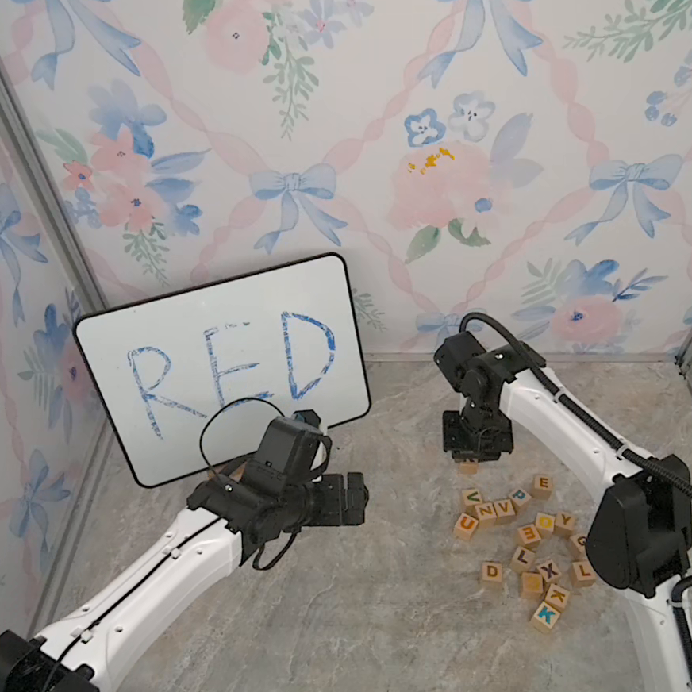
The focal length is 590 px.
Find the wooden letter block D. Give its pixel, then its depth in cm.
(491, 570), 91.5 cm
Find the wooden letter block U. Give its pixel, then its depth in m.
(465, 527), 0.961 m
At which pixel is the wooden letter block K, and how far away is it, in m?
(546, 616), 0.872 m
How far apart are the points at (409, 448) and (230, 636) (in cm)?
44.5
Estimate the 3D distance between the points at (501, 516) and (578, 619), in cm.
19.0
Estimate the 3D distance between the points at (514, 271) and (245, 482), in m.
0.712
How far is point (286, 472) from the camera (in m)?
0.636
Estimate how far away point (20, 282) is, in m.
0.929
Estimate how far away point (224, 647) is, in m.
0.867
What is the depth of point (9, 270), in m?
0.899
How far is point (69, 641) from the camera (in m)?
0.436
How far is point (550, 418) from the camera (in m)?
0.656
